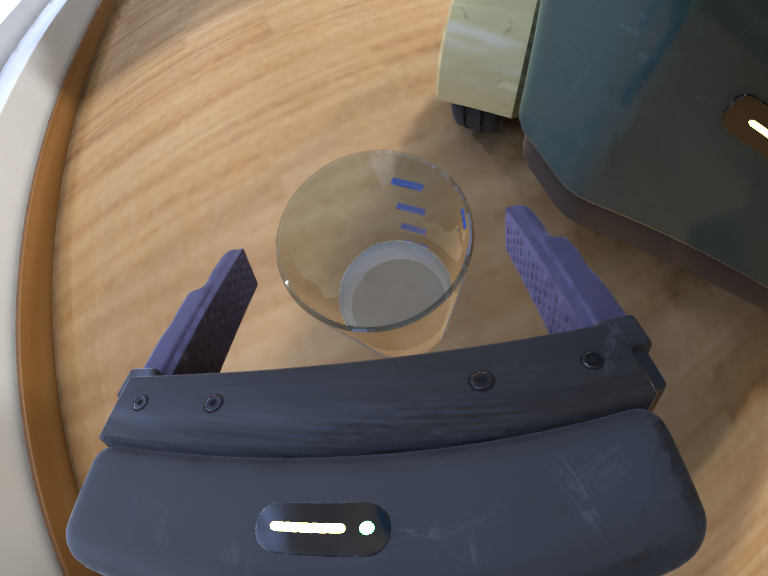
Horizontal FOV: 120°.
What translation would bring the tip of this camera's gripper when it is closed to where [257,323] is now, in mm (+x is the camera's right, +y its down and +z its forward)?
(-95, 45, 126)

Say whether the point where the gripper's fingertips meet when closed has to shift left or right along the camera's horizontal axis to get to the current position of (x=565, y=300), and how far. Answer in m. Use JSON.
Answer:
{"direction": "right", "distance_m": 0.053}

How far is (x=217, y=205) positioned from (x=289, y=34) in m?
0.266

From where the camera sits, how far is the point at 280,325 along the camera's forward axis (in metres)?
0.274

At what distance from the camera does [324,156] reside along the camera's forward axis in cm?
31.6

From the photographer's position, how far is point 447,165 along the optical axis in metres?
0.296

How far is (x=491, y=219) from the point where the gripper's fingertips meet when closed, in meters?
0.157

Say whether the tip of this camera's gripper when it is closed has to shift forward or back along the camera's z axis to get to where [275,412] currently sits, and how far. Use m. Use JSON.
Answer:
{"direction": "back", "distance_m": 0.091}

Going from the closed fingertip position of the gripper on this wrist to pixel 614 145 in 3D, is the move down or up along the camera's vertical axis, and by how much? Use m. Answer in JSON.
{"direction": "up", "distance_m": 0.046}

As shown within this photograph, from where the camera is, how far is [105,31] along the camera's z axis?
0.567 meters

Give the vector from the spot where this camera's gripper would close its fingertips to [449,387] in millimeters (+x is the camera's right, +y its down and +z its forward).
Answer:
(15, 34, -92)

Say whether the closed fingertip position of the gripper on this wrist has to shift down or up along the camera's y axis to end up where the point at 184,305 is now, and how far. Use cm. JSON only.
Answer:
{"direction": "down", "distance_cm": 2.4}

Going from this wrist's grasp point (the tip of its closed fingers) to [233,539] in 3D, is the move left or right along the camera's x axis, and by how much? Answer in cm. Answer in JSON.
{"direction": "left", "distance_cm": 1.7}

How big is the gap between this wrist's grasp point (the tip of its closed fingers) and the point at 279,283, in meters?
0.155

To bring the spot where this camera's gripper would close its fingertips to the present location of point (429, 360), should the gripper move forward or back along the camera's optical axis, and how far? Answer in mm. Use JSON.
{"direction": "back", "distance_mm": 87}

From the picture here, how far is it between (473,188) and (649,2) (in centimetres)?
21.7

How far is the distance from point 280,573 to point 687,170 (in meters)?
0.192

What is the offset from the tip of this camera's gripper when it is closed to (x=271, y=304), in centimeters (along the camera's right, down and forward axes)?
(-8.4, 3.0, 12.9)

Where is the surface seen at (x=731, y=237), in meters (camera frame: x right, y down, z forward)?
(0.187, -0.027, 0.134)

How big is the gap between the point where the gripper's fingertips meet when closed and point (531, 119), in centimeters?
12.0
